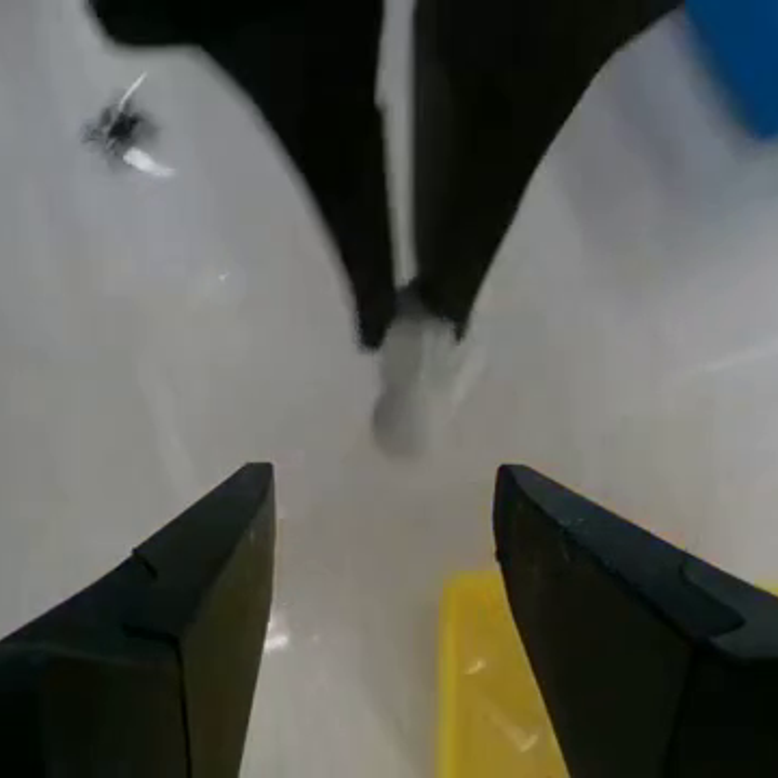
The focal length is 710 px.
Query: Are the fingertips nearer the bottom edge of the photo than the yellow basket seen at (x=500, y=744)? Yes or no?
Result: no
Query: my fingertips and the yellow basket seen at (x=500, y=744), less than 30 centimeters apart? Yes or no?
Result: yes
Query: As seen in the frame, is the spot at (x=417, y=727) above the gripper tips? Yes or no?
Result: no
